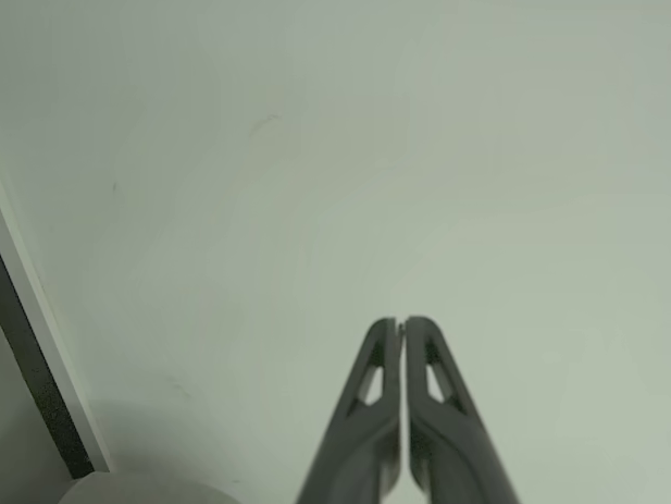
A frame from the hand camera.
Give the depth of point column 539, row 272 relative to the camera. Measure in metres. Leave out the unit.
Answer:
0.615
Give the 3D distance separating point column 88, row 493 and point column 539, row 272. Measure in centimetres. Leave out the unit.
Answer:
60.9
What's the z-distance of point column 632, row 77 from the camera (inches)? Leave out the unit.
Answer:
20.1
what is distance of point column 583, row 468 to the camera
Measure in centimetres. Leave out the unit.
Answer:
73.8
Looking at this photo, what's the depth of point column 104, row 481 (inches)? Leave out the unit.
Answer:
26.9
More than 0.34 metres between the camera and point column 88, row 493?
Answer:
Yes
